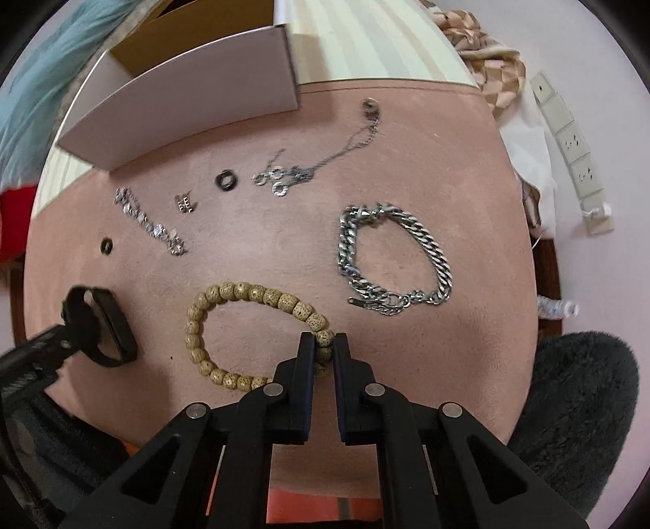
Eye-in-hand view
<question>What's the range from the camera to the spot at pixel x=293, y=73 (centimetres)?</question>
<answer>~10.9 centimetres.</answer>
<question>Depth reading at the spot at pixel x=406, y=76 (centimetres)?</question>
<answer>~14.4 centimetres.</answer>
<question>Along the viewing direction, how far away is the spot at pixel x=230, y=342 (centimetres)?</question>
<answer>~13.5 centimetres.</answer>
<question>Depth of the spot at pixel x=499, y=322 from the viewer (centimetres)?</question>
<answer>~12.8 centimetres.</answer>
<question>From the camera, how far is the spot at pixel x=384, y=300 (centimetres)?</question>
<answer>~13.2 centimetres.</answer>
